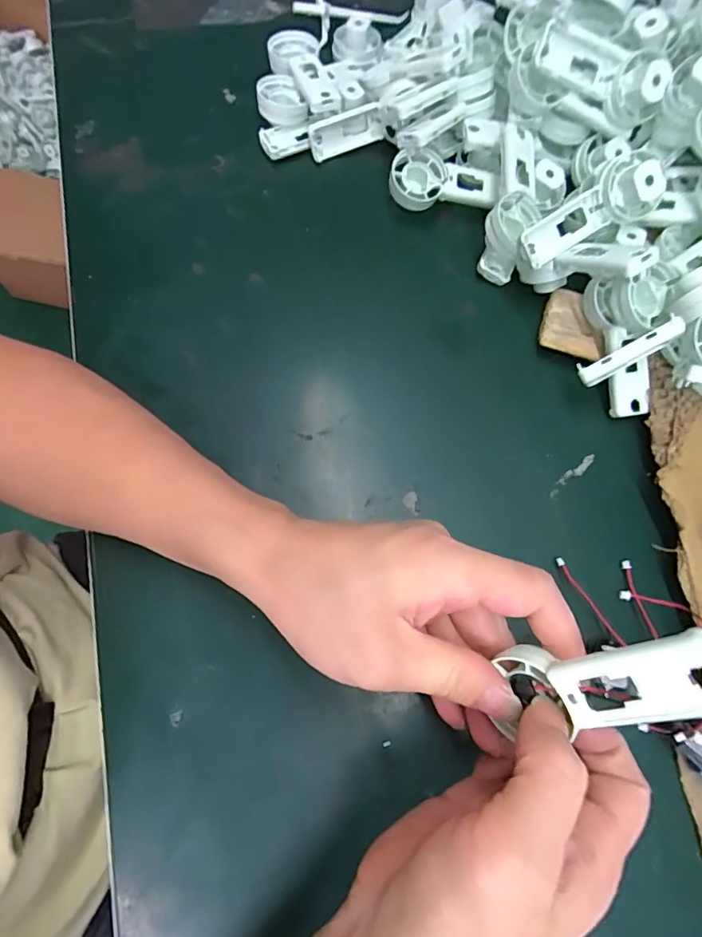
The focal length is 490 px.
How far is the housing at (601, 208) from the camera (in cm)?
31.0
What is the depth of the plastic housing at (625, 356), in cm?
29.2
